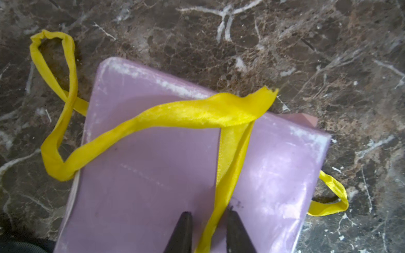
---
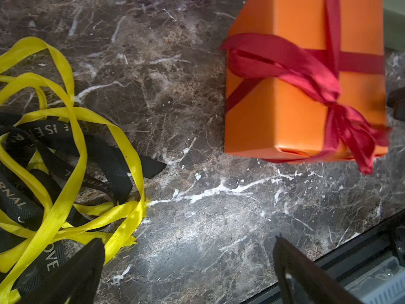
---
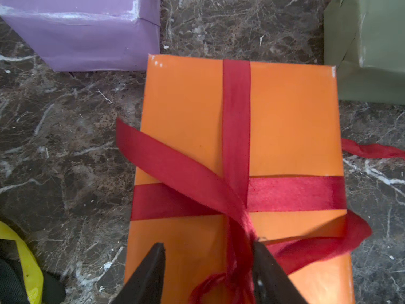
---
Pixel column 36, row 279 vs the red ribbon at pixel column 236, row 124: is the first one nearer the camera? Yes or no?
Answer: no
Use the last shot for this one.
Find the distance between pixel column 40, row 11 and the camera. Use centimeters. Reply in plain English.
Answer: Maybe 16.7 cm.
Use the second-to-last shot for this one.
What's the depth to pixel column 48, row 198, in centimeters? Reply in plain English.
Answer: The depth is 16.0 cm.
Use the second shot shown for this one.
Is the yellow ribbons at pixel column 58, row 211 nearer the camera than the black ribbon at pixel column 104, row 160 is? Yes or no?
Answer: yes
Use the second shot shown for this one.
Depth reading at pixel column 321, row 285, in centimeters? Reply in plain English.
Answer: Looks like 6.8 cm.
